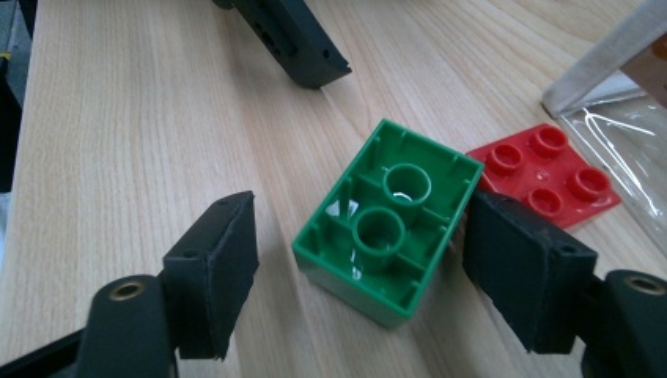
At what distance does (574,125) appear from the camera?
131 mm

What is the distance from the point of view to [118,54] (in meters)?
0.156

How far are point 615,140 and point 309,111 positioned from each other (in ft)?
0.382

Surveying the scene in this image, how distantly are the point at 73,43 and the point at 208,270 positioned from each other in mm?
164

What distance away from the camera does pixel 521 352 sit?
0.300ft

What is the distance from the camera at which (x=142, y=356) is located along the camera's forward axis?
0.154ft

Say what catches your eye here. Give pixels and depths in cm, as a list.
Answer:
- green brick (386, 237): 8.4 cm
- flat red brick (551, 172): 9.8 cm

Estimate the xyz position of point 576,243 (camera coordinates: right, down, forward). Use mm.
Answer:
(45, 10, 62)

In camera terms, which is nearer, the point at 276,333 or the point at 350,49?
the point at 276,333

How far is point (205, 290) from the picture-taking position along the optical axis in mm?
62

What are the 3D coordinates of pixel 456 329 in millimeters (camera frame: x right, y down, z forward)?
(34, 39, 95)

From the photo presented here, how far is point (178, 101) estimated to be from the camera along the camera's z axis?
0.140m

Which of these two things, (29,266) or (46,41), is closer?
(29,266)

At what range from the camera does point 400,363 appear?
0.091 metres

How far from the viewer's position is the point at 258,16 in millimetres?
118

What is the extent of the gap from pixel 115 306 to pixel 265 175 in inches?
2.79

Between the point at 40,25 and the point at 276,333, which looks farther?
the point at 40,25

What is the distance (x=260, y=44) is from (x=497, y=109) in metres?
0.108
